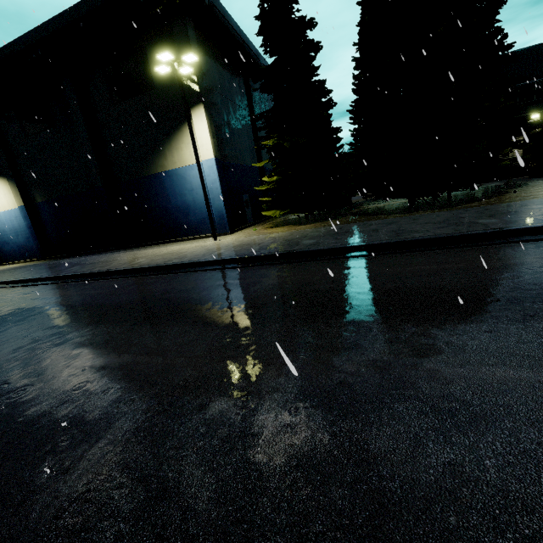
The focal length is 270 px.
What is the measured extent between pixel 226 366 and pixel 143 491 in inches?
64.6

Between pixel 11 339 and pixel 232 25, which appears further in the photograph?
pixel 232 25

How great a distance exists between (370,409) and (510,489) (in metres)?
1.02

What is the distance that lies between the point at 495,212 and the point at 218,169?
607 inches

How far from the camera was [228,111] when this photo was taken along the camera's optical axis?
21.9 meters

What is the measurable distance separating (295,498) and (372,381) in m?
1.42

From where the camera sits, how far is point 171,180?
20.1m

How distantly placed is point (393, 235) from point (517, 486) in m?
7.83

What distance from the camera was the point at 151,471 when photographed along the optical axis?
7.67 feet

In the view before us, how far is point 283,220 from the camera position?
23484 millimetres

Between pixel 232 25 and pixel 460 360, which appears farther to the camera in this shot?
pixel 232 25

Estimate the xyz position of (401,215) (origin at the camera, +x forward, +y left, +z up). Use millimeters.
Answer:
(13797, -6618, 2824)

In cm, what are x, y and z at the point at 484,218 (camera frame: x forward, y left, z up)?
(892, -698, 174)

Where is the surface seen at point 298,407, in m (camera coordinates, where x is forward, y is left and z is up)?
(2.75, -0.27, -1.38)

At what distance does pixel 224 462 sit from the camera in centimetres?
230

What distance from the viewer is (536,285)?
4395mm

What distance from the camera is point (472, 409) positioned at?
239 centimetres

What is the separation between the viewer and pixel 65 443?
9.26 feet

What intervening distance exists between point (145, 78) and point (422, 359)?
76.8ft

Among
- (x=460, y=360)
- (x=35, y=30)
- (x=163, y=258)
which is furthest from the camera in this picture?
(x=35, y=30)

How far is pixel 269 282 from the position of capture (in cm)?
702

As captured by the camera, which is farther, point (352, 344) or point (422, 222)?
point (422, 222)

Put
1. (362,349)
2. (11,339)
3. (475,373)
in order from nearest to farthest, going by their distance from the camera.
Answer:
(475,373) → (362,349) → (11,339)
